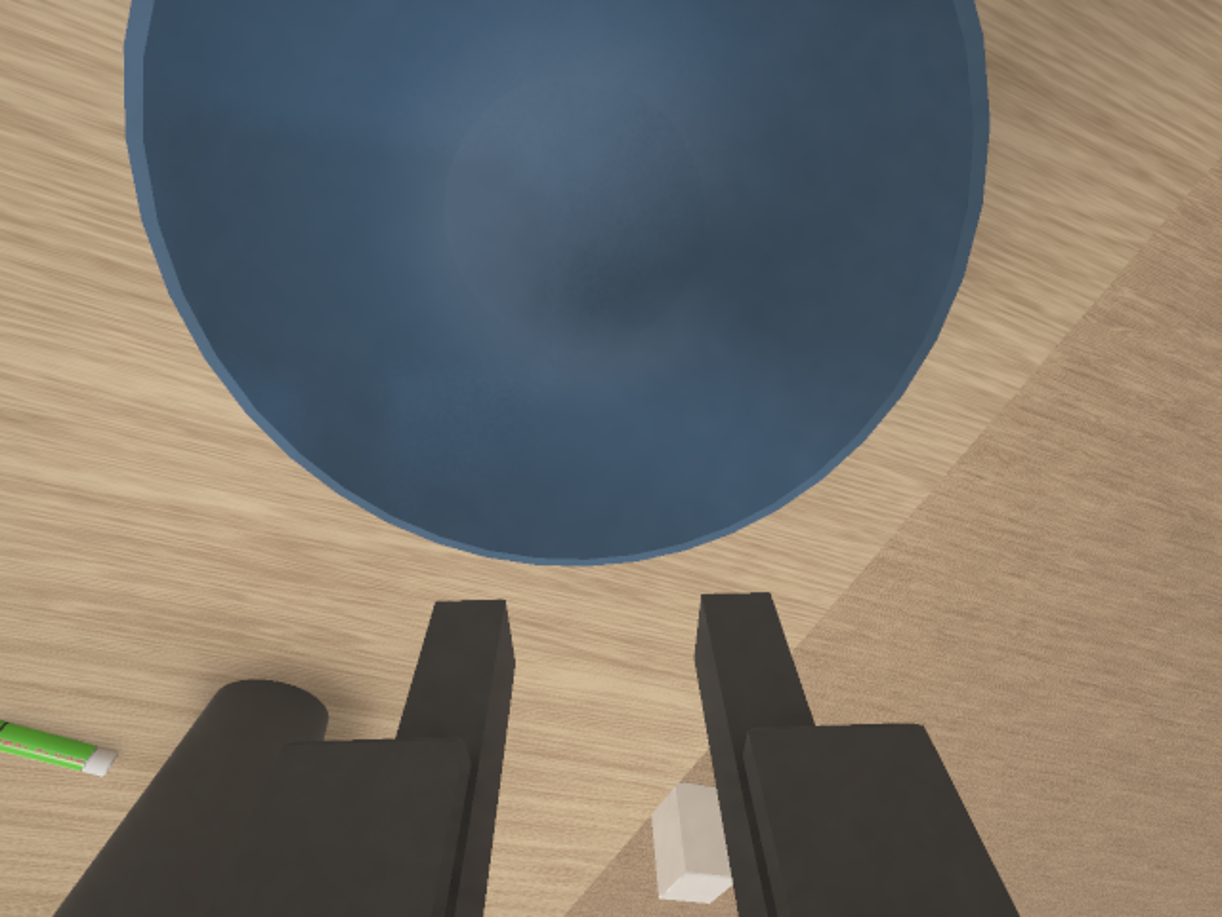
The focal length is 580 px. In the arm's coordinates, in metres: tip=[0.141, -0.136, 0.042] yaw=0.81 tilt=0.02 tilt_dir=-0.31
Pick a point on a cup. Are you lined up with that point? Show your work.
Cup: at (197, 807)
Spot straight below the gripper: (594, 361)
Offset right in the image ≈ -0.160 m
Offset up in the image ≈ -0.161 m
Image right, in the arm's axes = (cos(yaw), sin(yaw)) = (cos(0.81), sin(0.81)) = (0.689, 0.724)
Image up, in the arm's axes = (-sin(yaw), cos(yaw)) = (-0.724, 0.689)
Move = offset right × image right + offset up × image up = -0.160 × (0.689, 0.724) + (-0.161) × (-0.724, 0.689) = (0.006, -0.227) m
Goal = tip + move = (0.141, -0.136) + (0.006, -0.227) = (0.147, -0.363) m
Distance to move = √(0.006² + (-0.227)²) = 0.227 m
Lined up (within 0.02 m)? 0.227 ≥ 0.02, so no
